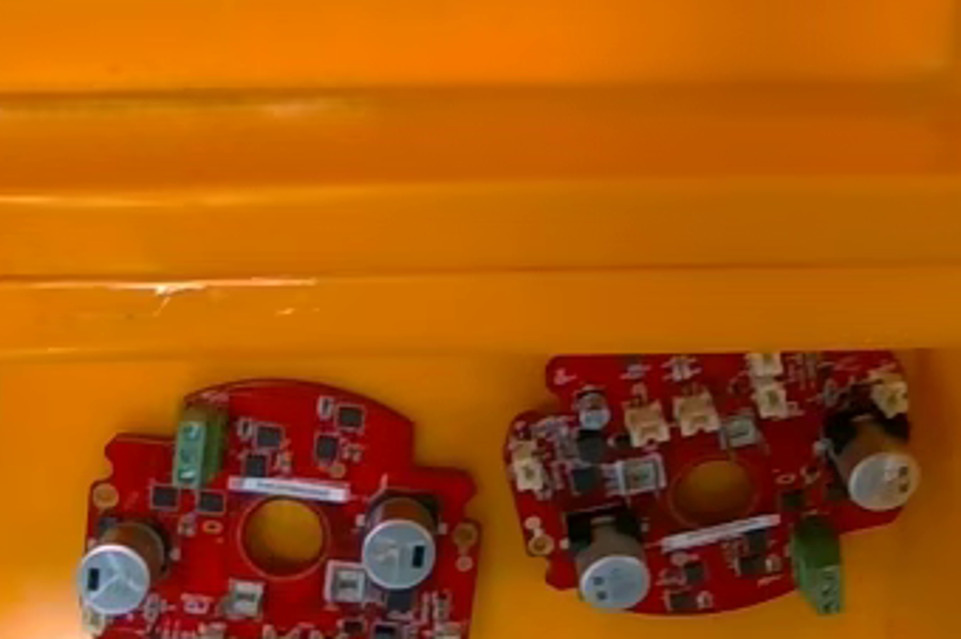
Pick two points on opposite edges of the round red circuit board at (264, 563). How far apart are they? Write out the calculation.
Real size ≈ 8.8 cm
Endpoints: (88, 540), (472, 591)
Apparent size = √((472 - 88)² + (591 - 540)²) = 387 px
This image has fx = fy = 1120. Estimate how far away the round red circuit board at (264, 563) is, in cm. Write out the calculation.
Distance from the camera = focal length · real size / apparent size = 1120 · 8.8 / 387 = 25.5 cm
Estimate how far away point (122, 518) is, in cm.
25.6
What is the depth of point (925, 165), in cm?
18.6
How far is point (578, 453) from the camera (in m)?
0.249
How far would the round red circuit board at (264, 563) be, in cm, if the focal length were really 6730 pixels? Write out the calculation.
Distance from the camera = focal length · real size / apparent size = 6730 · 8.8 / 387 = 153.0 cm
